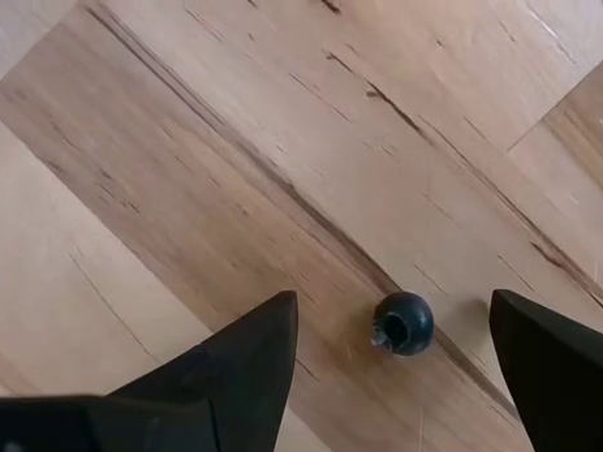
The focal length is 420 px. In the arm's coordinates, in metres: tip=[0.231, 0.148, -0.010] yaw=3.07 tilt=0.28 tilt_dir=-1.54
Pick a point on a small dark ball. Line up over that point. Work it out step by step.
Small dark ball: at (403, 323)
Where the gripper would land: (401, 307)
Error right in the picture: about 0.000 m
Error up in the picture: about -0.002 m
Picture right, in the arm's axes = (cos(yaw), sin(yaw)) = (cos(3.07), sin(3.07)) = (-0.997, 0.072)
Picture up, in the arm's axes = (-sin(yaw), cos(yaw)) = (-0.072, -0.997)
Move = error right * picture right + error up * picture up = 0.000 * (-0.997, 0.072) + (-0.002) * (-0.072, -0.997) = (0.000, 0.002) m
New position = tip + move = (0.231, 0.148) + (0.000, 0.002) = (0.231, 0.150) m
Distance to move = sqrt(0.000^2 + 0.002^2) = 0.002 m
Already lined up (within 0.02 m)? 0.002 < 0.02, so yes
